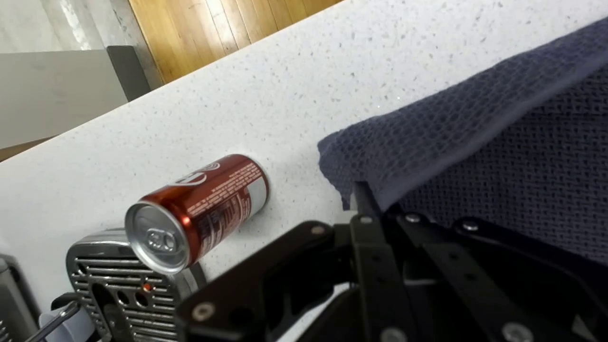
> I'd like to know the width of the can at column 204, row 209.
5.2 centimeters
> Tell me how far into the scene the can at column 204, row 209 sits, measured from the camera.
23.2 centimeters
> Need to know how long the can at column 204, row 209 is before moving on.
11.2 centimeters
